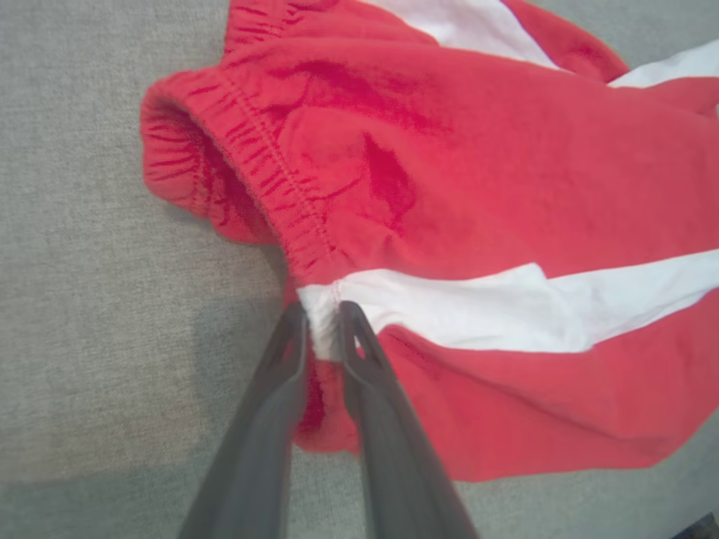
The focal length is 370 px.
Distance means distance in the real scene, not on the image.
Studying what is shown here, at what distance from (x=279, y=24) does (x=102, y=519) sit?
180mm

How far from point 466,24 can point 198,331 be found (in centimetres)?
17.1

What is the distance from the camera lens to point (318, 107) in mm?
128

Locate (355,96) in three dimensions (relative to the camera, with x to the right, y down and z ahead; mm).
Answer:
(-2, -61, 132)

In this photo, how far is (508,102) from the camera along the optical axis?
153 millimetres

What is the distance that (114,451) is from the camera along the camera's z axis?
0.111 m

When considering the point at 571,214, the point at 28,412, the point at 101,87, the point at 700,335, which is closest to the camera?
the point at 28,412

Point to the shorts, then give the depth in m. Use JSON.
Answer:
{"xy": [526, 186], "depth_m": 0.162}

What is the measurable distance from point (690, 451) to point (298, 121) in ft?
0.882

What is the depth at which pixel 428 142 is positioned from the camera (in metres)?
0.146

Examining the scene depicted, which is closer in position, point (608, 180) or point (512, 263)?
point (512, 263)

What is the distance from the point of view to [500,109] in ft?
0.501

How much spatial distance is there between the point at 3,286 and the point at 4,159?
0.139 feet

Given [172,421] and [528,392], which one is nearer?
[172,421]

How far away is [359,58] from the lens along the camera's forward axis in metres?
0.125

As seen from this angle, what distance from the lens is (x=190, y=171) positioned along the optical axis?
0.381 feet

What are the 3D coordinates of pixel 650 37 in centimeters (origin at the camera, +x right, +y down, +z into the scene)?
(19.7, -15.8, 25.8)

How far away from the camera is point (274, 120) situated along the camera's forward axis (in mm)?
119
